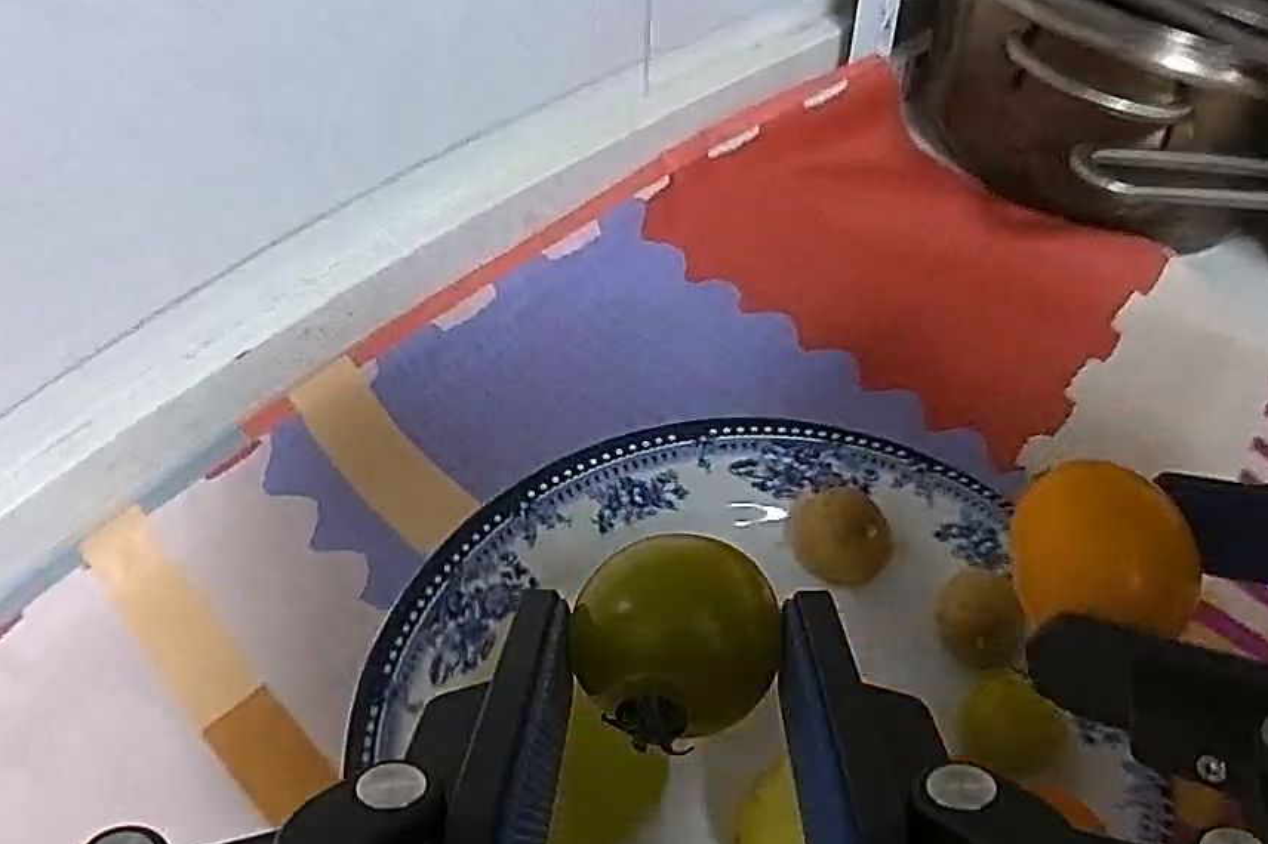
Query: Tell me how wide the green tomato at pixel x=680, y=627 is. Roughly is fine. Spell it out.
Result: Three centimetres
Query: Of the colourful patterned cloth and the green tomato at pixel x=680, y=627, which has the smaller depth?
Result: The green tomato
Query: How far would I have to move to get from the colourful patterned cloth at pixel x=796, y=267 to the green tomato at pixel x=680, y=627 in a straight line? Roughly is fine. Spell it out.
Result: Twenty-seven centimetres
